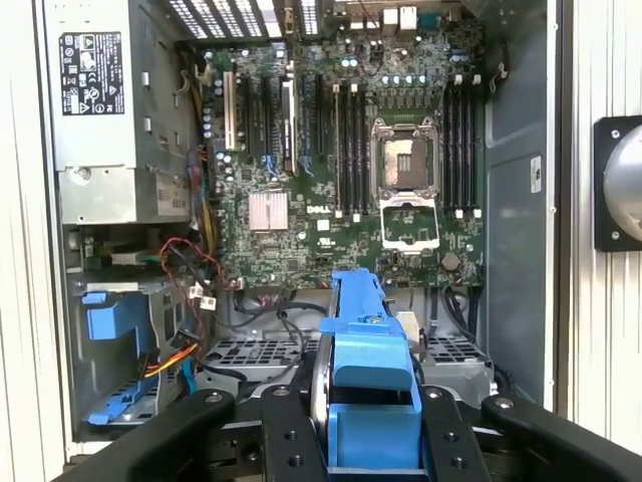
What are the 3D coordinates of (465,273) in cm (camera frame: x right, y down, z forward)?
(17.2, 3.2, 46.9)

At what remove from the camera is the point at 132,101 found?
0.32 meters

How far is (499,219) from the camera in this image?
42.3cm

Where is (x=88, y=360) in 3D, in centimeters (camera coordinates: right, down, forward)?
(-21.1, 10.4, 36.0)

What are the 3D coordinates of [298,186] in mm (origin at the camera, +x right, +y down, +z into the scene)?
(-25, -70, 460)

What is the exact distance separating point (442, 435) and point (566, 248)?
0.28 metres

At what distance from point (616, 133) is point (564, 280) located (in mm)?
270

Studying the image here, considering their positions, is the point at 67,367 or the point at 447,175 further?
the point at 447,175

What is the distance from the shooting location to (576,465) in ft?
0.29

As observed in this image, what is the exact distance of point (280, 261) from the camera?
468 millimetres

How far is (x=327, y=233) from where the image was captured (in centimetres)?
46.4

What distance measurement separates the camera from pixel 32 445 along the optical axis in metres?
0.51

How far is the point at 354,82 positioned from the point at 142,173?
0.26 m

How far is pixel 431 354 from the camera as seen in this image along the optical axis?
1.376ft

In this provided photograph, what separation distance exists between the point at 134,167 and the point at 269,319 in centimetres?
24.0

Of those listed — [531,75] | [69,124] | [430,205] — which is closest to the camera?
[69,124]

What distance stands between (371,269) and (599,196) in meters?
0.29

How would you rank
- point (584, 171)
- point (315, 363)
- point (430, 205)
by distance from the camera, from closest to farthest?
1. point (315, 363)
2. point (430, 205)
3. point (584, 171)

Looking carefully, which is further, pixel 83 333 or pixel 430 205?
pixel 430 205

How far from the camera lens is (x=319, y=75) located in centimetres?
44.6

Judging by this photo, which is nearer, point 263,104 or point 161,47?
point 161,47

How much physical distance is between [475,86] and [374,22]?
0.437 feet

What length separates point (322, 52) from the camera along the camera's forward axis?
45.2 cm
